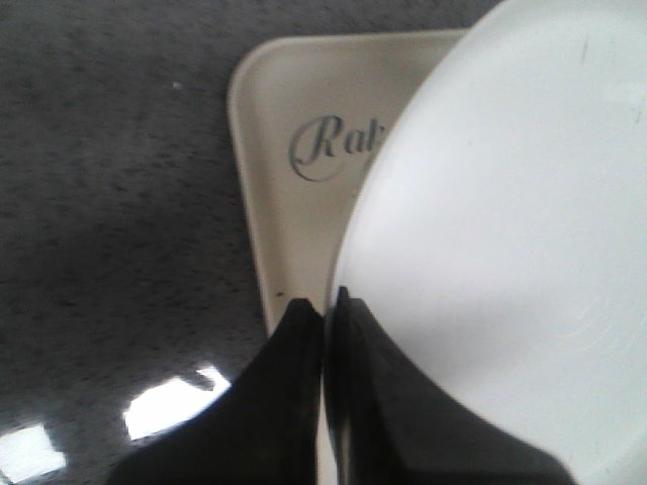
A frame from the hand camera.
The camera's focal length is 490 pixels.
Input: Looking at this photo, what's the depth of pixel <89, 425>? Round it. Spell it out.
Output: twenty centimetres
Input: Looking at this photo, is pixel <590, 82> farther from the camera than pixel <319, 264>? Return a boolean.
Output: false
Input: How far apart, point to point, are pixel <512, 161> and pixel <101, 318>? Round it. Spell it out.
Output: seventeen centimetres
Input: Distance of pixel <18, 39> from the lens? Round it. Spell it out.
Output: twenty centimetres
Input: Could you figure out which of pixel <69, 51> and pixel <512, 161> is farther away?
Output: pixel <69, 51>
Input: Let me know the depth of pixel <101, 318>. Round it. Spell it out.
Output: twenty centimetres
